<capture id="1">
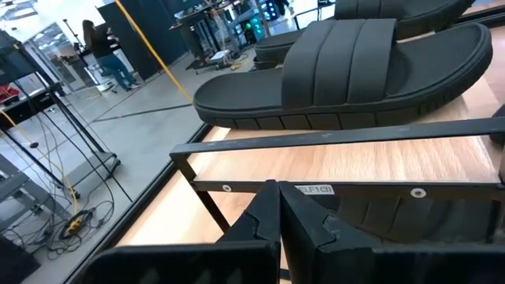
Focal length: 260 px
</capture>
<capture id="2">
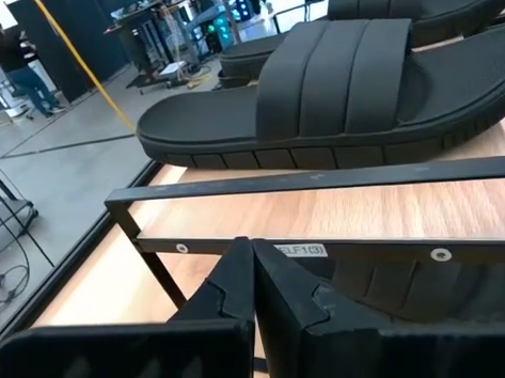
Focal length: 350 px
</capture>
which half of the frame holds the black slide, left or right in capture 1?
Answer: right
